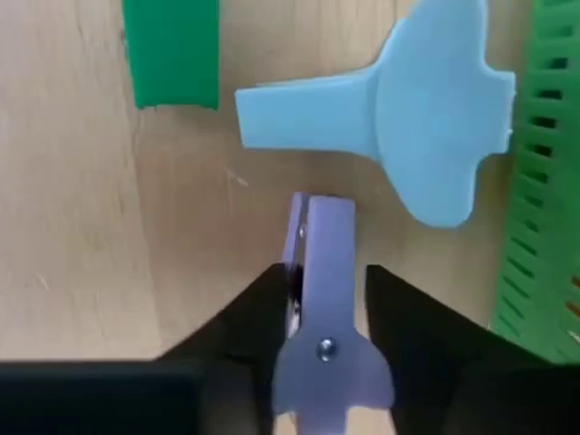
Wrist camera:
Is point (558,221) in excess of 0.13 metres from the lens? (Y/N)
N.
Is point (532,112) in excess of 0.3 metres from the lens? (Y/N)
N.
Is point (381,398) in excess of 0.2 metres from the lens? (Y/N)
N.
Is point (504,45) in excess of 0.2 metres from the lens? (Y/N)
N.
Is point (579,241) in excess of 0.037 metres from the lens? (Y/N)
Y.
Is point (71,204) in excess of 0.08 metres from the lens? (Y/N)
Y.
